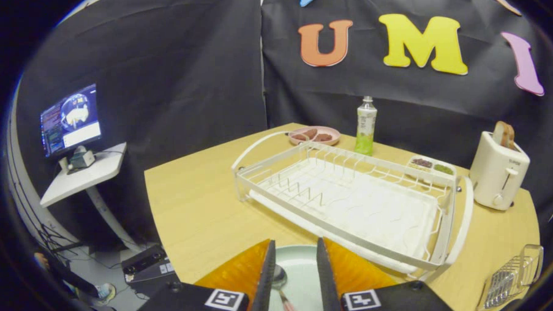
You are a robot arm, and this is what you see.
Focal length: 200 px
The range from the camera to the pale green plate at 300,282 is 0.213 meters.
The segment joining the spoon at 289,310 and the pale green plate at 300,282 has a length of 0.053 meters.
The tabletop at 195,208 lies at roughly 0.397 meters from the camera.
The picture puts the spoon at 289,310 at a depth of 0.168 meters.
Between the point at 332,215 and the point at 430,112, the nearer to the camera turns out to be the point at 332,215.
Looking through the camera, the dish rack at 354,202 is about 0.369 meters away.
